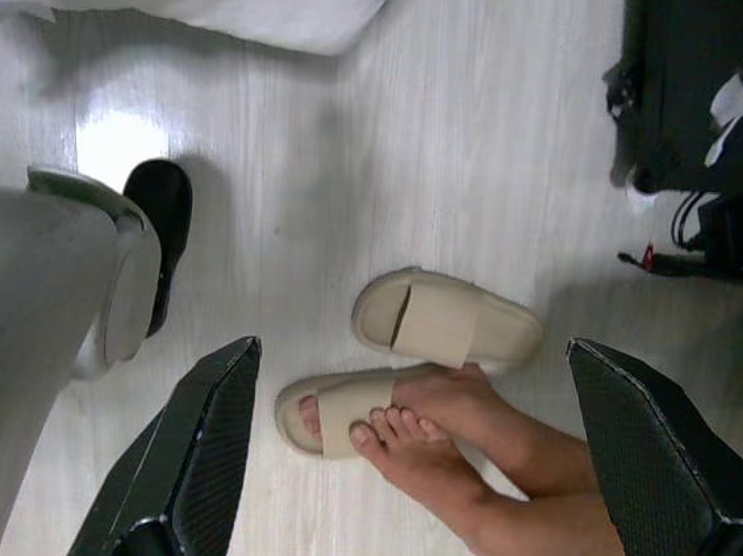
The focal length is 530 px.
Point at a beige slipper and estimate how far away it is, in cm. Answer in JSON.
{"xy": [433, 317], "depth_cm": 58.9}
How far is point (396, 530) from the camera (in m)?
0.708
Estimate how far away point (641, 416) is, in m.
0.085
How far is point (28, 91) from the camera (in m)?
0.509
